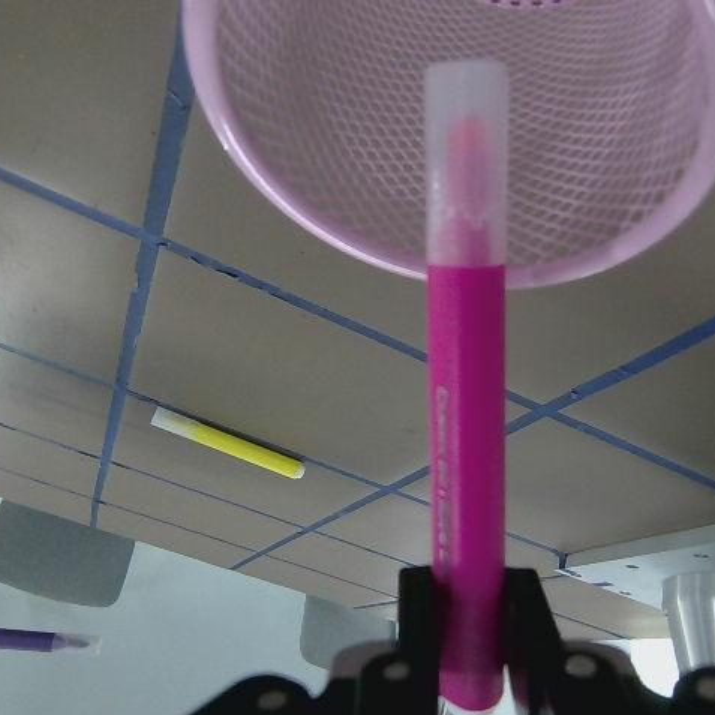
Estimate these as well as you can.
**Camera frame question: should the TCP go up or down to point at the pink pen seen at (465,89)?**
up

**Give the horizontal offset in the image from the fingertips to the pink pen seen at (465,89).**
left: 0.3 centimetres

